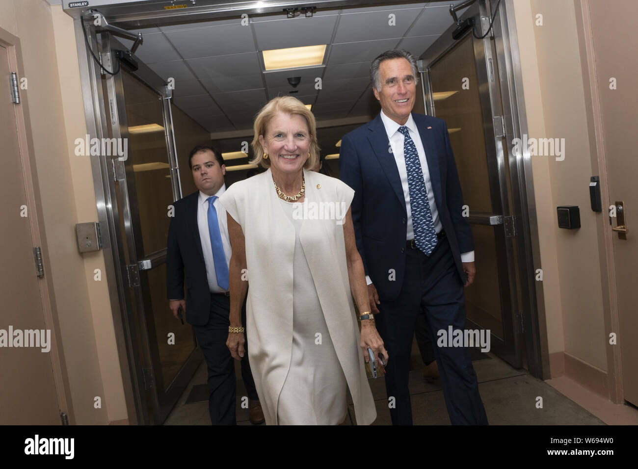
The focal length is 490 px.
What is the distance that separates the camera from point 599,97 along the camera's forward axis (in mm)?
2525

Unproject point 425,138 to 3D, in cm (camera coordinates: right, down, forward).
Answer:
(50, -45, 230)

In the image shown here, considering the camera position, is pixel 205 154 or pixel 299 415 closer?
pixel 299 415

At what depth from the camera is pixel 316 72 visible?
214 inches

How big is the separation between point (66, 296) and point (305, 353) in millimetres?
1592

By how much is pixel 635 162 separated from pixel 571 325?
3.85 ft

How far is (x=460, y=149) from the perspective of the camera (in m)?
3.95

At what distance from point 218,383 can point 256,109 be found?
16.6 feet

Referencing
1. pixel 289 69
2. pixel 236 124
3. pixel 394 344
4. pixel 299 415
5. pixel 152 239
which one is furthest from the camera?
pixel 236 124

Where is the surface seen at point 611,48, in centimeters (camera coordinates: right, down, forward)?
(144, -92, 239)

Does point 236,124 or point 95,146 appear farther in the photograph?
point 236,124

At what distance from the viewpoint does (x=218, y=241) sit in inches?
108

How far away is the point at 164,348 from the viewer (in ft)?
12.0

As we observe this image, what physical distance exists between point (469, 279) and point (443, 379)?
517mm

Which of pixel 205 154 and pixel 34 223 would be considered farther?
pixel 205 154

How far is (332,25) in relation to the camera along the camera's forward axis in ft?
12.7

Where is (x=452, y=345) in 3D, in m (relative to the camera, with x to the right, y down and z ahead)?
(0.59, 0.49, 2.13)

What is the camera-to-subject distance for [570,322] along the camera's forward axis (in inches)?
120

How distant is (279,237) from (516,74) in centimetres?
214

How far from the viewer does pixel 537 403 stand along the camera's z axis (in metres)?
2.79

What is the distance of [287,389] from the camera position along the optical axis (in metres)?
1.69

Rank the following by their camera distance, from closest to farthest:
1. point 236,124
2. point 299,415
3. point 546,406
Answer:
point 299,415, point 546,406, point 236,124

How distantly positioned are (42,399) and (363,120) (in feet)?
24.3
